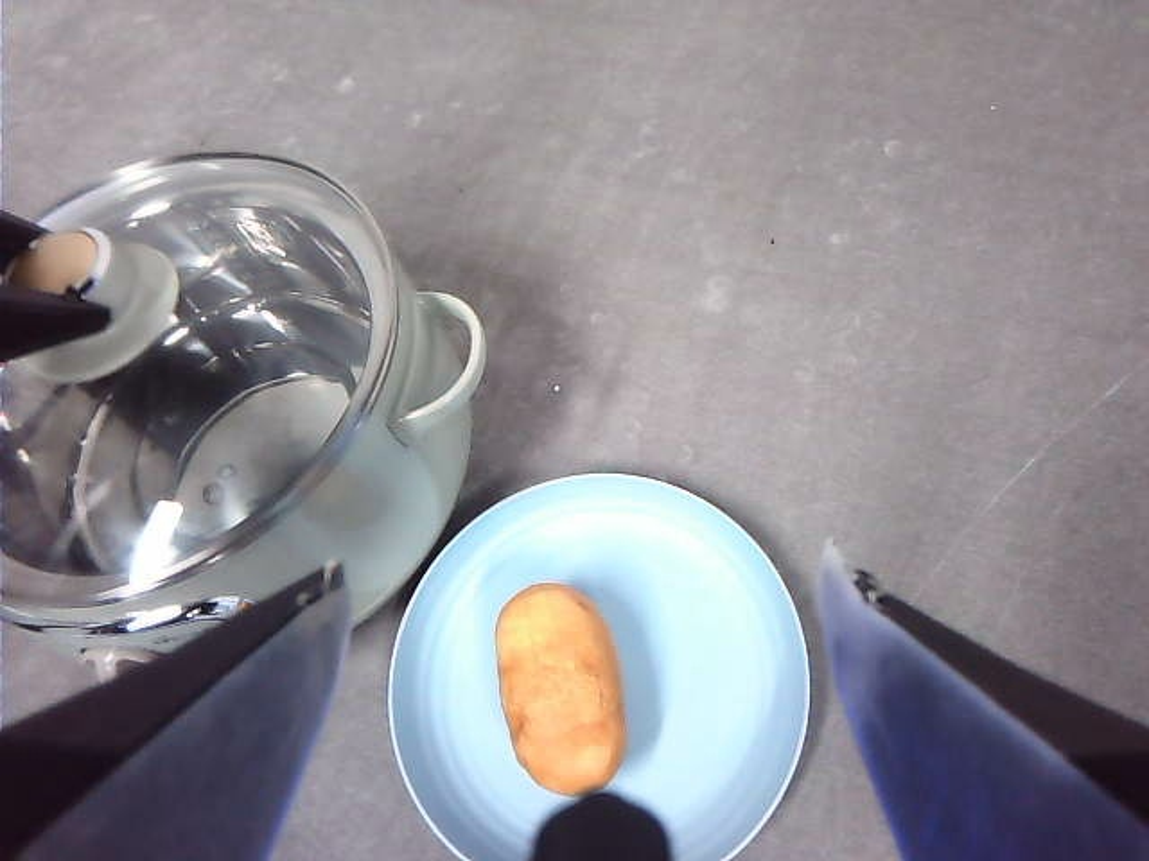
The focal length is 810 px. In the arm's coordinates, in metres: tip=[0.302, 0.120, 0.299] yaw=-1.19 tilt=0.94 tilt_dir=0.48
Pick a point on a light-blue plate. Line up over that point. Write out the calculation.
Light-blue plate: pixel (695, 605)
Going straight down, the gripper lands at: (659, 815)
Gap right in the picture ≈ 0.022 m
Gap up in the picture ≈ 0.096 m
Picture right, in the arm's axes = (cos(yaw), sin(yaw)) = (cos(-1.19), sin(-1.19)) = (0.372, -0.928)
Picture up, in the arm's axes = (-sin(yaw), cos(yaw)) = (0.928, 0.372)
Move = gap right × picture right + gap up × picture up = 0.022 × (0.372, -0.928) + 0.096 × (0.928, 0.372) = (0.097, 0.015) m
Target = tip + move = (0.302, 0.120) + (0.097, 0.015) = (0.399, 0.135) m
Distance to move = √(0.097² + 0.015²) = 0.098 m
Already lined up (within 0.02 m)? 0.098 ≥ 0.02, so no
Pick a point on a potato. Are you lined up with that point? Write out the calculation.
Potato: pixel (564, 763)
Going straight down, the gripper lands at: (659, 815)
Gap right in the picture ≈ -0.038 m
Gap up in the picture ≈ 0.014 m
Picture right, in the arm's axes = (cos(yaw), sin(yaw)) = (cos(-1.19), sin(-1.19)) = (0.372, -0.928)
Picture up, in the arm's axes = (-sin(yaw), cos(yaw)) = (0.928, 0.372)
Move = gap right × picture right + gap up × picture up = -0.038 × (0.372, -0.928) + 0.014 × (0.928, 0.372) = (-0.001, 0.040) m
Target = tip + move = (0.302, 0.120) + (-0.001, 0.040) = (0.301, 0.160) m
Distance to move = √((-0.001)² + 0.040²) = 0.040 m
Lined up (within 0.02 m)? 0.040 ≥ 0.02, so no
